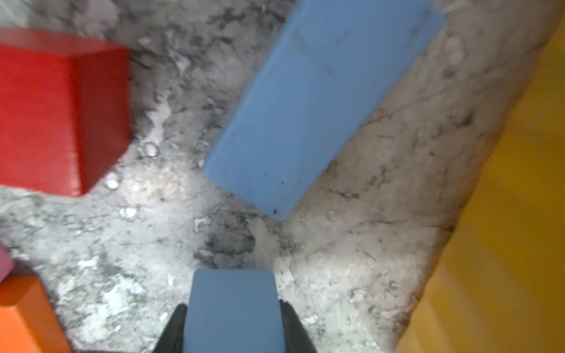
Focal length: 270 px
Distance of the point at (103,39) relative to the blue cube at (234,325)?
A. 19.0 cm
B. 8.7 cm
B
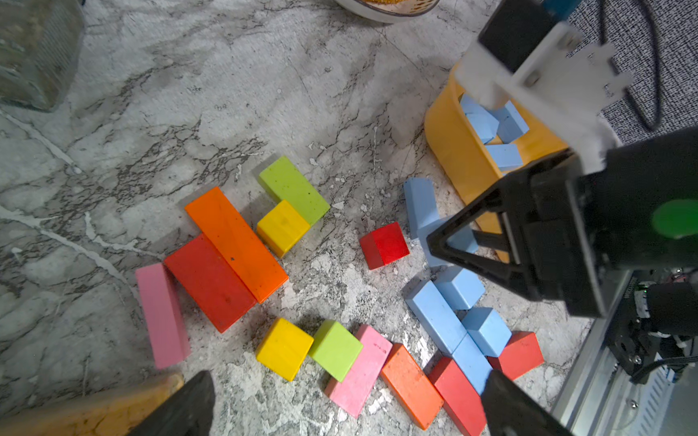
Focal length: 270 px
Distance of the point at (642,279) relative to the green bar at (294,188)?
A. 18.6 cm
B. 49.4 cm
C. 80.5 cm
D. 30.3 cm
B
